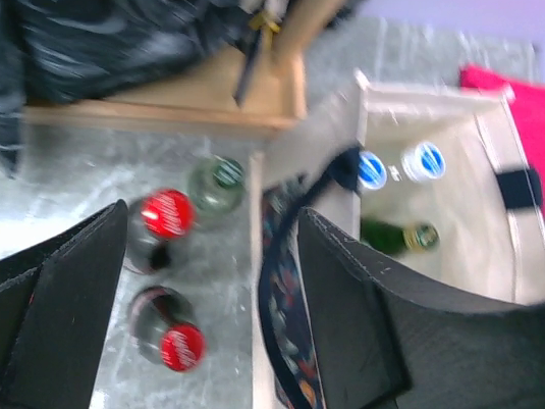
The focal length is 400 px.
### Quick one: is the Coca-Cola bottle at (164, 331) leftward of the tool tip?
Yep

### What lateral correction lines the TCP up with the green bottle at (393, 240)?
I'd say 0.168 meters to the right.

### Is the gripper to the left of the canvas bag at (477, 205) in the image?
Yep

### How far is the canvas bag at (477, 205) from where the picture was taken?
Somewhere near 0.369 meters.

### What's the forward offset of the green bottle at (393, 240) from the fingertips along the tool axis?
Close to 0.114 meters.

